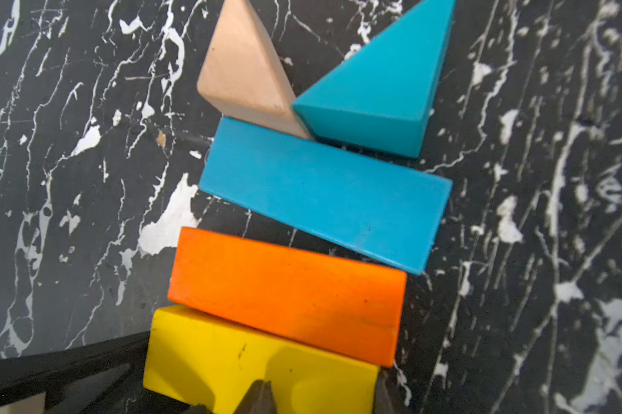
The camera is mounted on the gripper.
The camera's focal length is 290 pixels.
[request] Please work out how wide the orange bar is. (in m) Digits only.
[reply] 0.025
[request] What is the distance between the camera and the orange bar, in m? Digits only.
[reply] 0.086
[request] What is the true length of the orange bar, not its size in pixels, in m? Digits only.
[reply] 0.076
